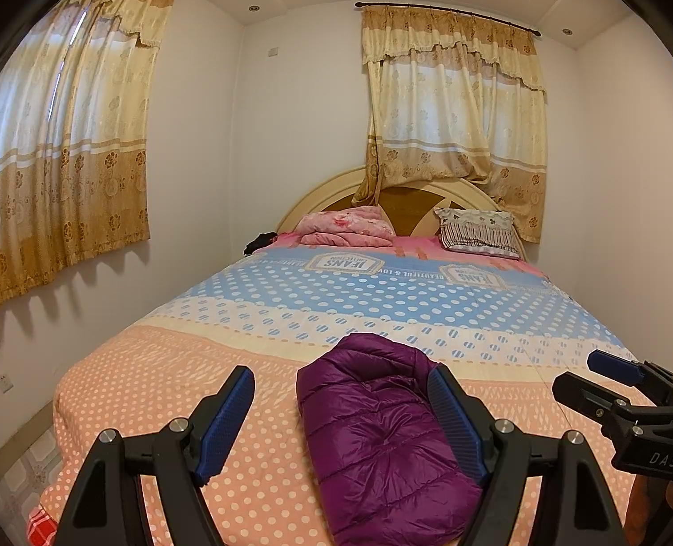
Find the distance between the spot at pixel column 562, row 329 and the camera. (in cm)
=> roughly 64.9 centimetres
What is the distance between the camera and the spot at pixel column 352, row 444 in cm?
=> roughly 24.6 centimetres
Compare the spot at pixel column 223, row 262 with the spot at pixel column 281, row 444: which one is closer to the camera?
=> the spot at pixel column 281, row 444
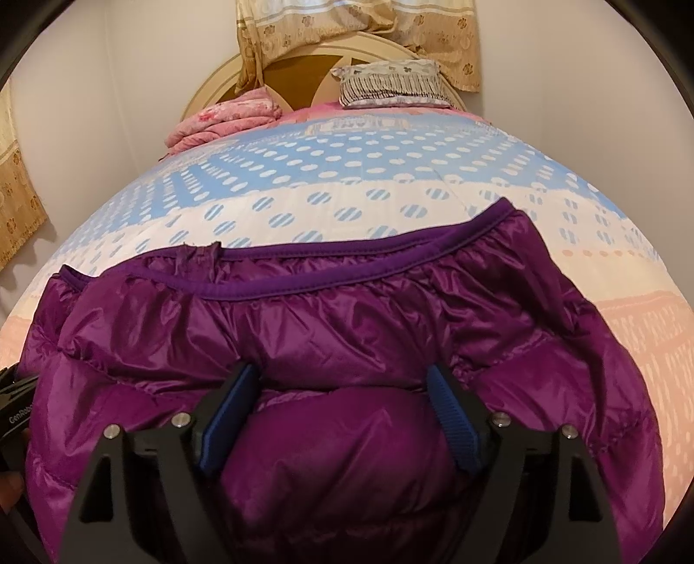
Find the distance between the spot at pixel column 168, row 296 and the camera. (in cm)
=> roughly 12.1 centimetres
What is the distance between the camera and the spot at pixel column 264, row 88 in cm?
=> roughly 113.6 centimetres
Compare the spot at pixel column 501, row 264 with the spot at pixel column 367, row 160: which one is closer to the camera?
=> the spot at pixel column 501, row 264
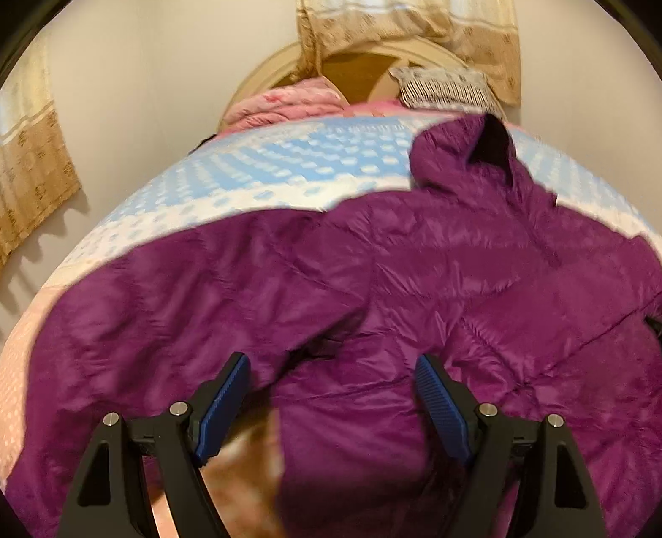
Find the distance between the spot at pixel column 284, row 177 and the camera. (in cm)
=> roughly 40.9 centimetres
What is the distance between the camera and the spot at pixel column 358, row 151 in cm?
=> roughly 49.0 centimetres
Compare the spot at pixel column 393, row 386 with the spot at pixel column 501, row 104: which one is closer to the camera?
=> the spot at pixel column 393, row 386
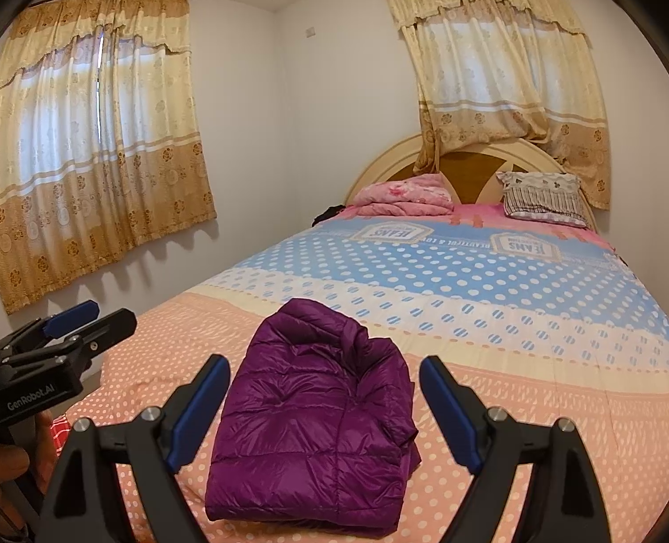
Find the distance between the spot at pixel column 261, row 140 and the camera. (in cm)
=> roughly 193.4 centimetres
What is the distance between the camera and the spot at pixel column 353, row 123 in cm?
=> roughly 189.8 centimetres
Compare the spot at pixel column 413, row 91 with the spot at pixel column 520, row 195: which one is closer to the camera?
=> the spot at pixel column 520, row 195
